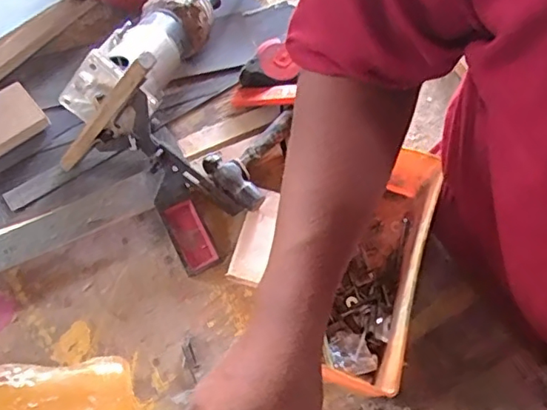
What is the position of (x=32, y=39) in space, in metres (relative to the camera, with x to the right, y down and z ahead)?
(-0.305, -0.210, 0.662)

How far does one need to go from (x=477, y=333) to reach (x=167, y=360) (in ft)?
1.024

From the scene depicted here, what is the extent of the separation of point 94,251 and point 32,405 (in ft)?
0.579

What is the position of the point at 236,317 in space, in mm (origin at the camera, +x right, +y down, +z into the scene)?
(-39, 116, 564)

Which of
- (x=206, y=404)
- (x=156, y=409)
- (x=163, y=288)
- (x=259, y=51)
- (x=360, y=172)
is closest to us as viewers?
(x=206, y=404)

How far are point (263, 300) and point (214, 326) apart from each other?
161 mm

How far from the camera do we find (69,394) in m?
0.463

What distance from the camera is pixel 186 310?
562mm

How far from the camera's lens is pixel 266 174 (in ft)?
2.132

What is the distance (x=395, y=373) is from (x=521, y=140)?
0.781 feet

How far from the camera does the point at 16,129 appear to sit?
601mm

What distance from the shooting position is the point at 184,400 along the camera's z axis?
52.5cm

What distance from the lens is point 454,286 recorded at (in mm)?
600

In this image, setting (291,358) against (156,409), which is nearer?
(291,358)

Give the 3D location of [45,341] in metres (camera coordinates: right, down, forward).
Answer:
(-0.230, 0.138, 0.532)

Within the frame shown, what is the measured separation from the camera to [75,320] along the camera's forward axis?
0.542 metres

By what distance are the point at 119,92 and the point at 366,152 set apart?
0.225m

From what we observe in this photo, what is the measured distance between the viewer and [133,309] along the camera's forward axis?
1.822ft

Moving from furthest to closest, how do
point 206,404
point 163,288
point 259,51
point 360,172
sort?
point 259,51 → point 163,288 → point 360,172 → point 206,404

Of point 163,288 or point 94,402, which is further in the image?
point 163,288

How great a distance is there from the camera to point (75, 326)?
1.773 ft

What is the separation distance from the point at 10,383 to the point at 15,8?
1.624ft

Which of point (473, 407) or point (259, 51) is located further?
point (259, 51)
